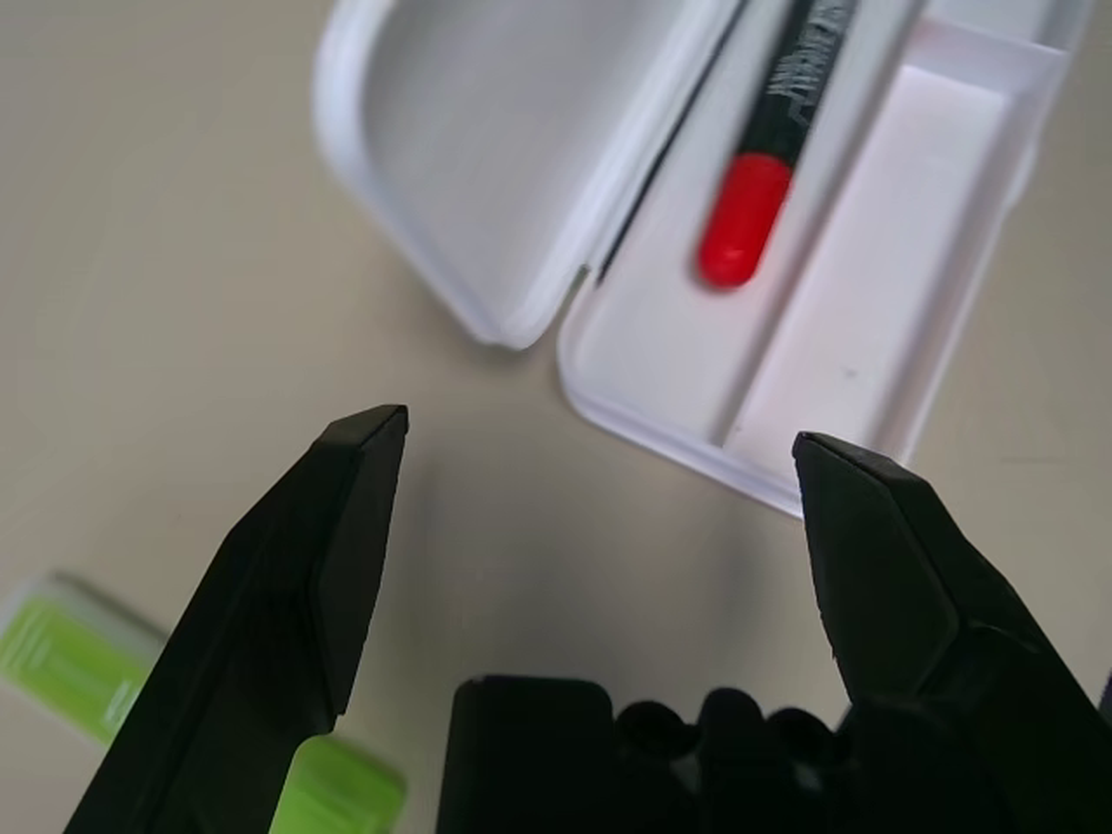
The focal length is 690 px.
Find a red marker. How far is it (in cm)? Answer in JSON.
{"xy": [765, 174], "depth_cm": 17.4}
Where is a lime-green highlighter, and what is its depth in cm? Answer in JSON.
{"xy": [70, 669], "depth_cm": 16.3}
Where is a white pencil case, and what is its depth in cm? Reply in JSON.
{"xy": [506, 157], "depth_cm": 14.6}
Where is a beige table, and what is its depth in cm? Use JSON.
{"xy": [174, 261], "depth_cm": 20.2}
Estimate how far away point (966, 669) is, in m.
0.074
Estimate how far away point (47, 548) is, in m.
0.184
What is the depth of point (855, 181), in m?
0.182
